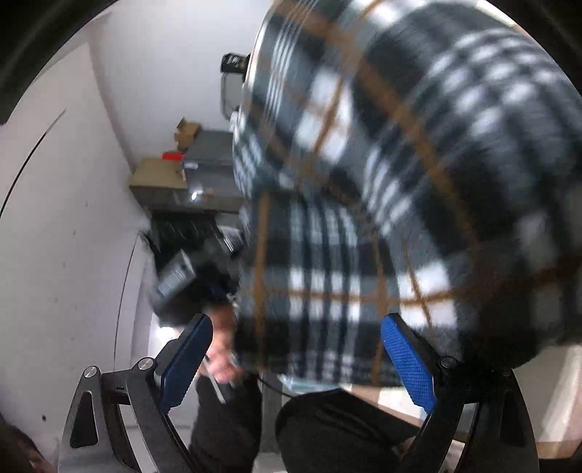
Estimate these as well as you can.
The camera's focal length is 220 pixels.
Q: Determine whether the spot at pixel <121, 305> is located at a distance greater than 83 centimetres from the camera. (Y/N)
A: Y
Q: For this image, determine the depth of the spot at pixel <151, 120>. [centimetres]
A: 169.8 centimetres
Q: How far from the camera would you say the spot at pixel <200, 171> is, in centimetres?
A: 189.7 centimetres
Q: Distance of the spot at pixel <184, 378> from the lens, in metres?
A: 0.075 metres
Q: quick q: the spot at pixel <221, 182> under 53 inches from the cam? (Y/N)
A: N
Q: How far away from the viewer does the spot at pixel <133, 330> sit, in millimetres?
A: 2196 millimetres
